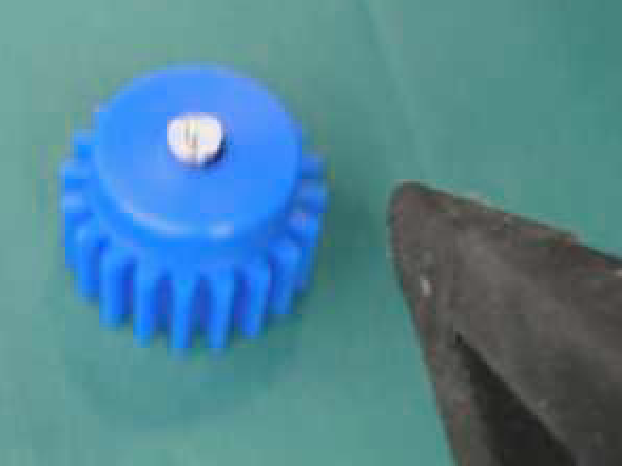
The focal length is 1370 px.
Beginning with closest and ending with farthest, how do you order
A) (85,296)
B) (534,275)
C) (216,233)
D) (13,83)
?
1. (534,275)
2. (216,233)
3. (85,296)
4. (13,83)

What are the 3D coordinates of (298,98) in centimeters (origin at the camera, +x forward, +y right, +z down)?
(38.6, -0.4, -3.8)

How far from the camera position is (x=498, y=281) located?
0.119 m

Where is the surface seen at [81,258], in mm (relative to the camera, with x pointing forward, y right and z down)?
(326, -55, 6)

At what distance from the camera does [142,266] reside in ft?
1.039

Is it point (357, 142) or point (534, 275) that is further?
point (357, 142)

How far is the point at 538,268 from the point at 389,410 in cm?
22.3

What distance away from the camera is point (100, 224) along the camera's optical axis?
321 mm

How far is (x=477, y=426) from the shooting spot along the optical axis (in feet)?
0.427

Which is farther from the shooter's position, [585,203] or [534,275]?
[585,203]

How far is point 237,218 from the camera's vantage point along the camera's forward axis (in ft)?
1.018

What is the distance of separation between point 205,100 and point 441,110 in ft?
0.291

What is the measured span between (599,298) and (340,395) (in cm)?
23.1

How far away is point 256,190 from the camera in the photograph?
0.315 m

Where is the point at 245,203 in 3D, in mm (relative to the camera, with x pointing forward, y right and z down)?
(313, -15, -7)

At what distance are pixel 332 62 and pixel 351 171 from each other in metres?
0.038

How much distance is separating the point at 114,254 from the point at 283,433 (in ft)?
0.195

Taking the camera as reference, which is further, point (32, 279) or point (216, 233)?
point (32, 279)

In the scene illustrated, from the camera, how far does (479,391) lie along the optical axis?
0.435ft

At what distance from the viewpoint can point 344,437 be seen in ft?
1.090

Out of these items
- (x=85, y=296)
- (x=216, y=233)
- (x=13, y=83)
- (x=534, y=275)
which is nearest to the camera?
(x=534, y=275)

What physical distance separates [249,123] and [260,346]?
5.7cm

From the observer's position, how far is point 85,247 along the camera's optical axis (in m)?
0.321
